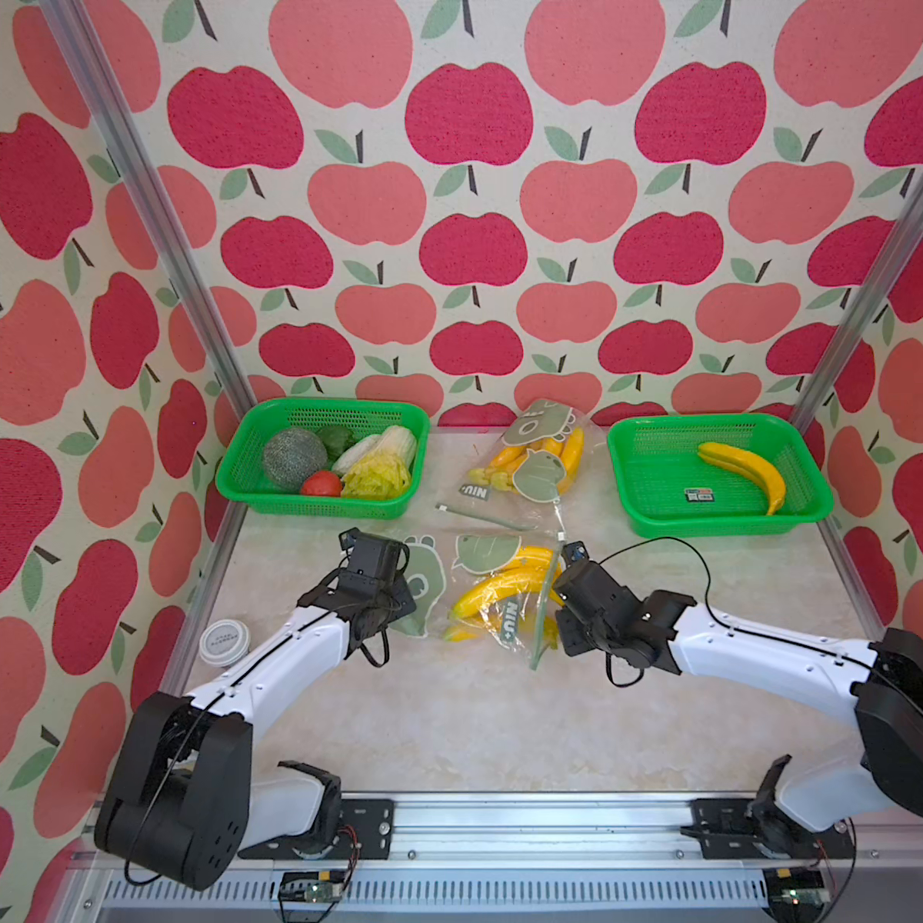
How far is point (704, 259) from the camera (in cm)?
98.8
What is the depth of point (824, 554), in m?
1.036
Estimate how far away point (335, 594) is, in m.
0.653
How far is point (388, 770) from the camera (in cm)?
81.1
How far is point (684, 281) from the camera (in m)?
1.016
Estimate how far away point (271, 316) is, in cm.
105.6
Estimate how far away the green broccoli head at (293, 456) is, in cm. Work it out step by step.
Physical span ≈ 11.4 cm
Endpoints: (271, 478), (315, 433)
Span in the image = √((315 − 271)² + (478 − 433)²) = 63 px
Focal length ≈ 560 px
Distance = focal length × physical span / span in the image = 560 × 11.4 / 63 = 101.3 cm
